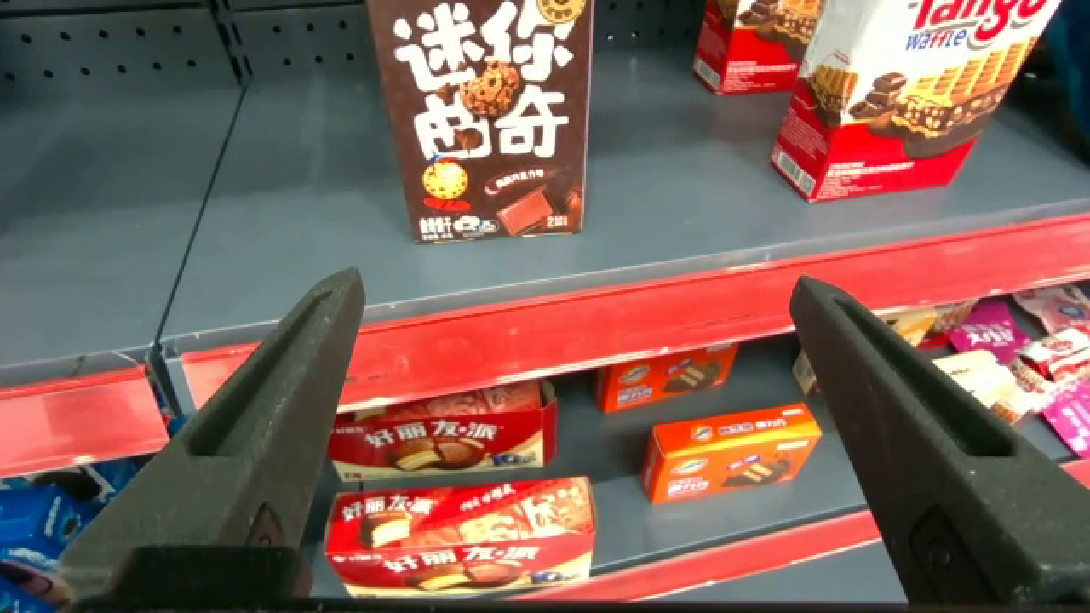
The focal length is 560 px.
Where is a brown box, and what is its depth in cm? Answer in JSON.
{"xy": [482, 58], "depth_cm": 23.2}
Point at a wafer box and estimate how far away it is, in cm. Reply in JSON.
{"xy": [913, 60], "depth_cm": 26.8}
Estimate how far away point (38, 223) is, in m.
0.313
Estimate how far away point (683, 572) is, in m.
0.587
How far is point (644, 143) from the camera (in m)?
0.369
